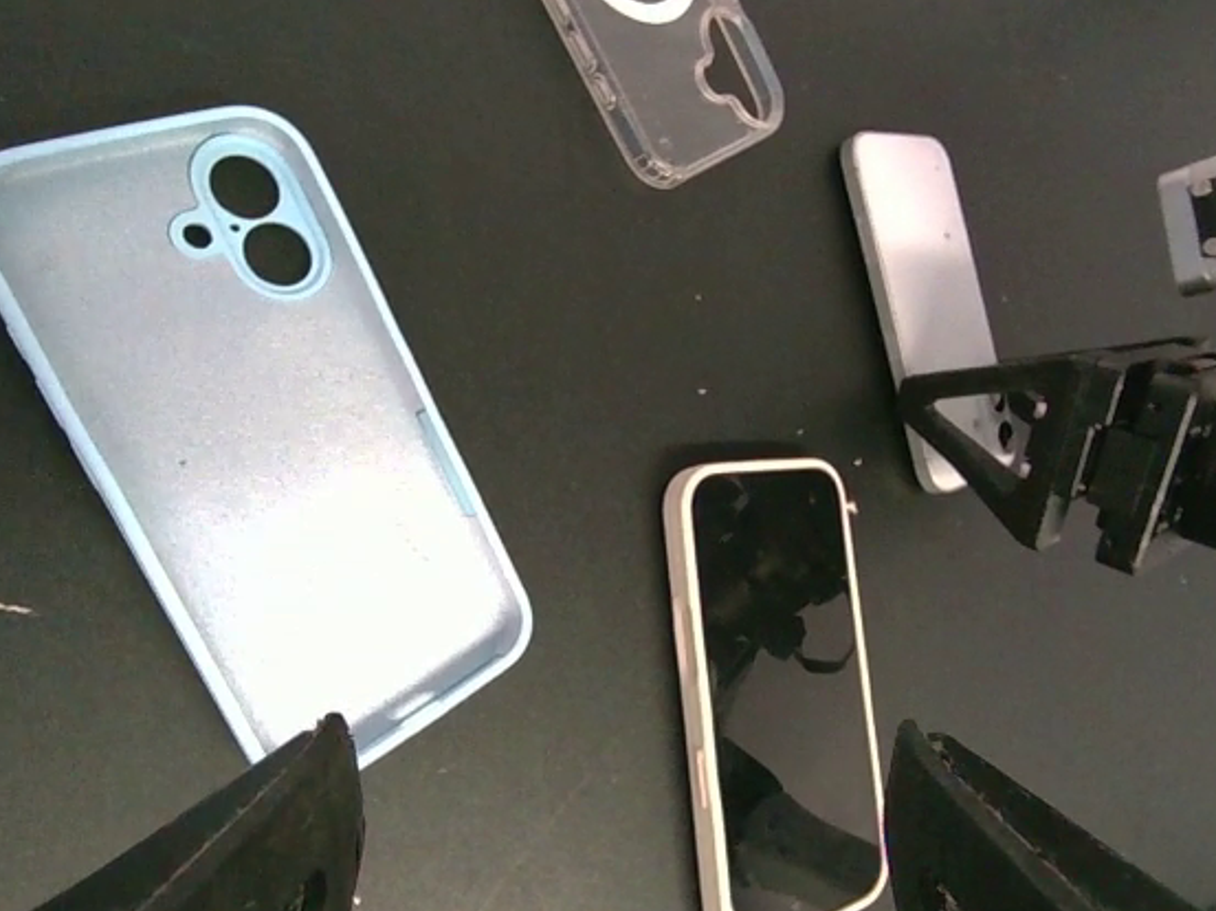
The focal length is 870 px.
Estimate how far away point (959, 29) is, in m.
0.40
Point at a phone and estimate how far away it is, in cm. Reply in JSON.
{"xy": [764, 595], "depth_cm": 27.7}
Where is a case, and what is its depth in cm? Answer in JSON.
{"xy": [260, 441], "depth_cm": 20.1}
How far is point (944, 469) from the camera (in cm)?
34.4
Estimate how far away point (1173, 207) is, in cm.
26.7
